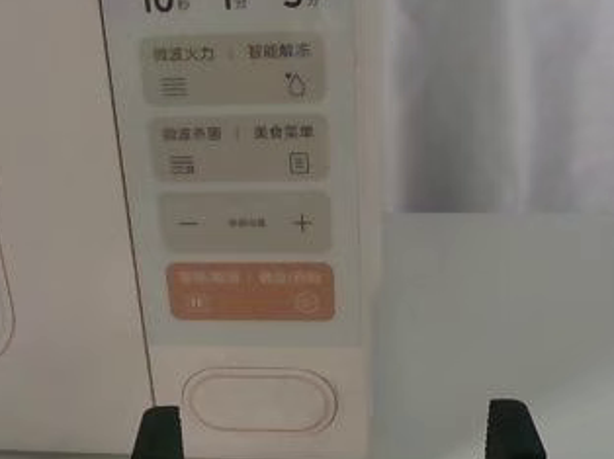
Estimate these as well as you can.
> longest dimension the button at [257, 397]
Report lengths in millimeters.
57 millimeters
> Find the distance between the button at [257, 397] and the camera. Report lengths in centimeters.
28.7 centimeters
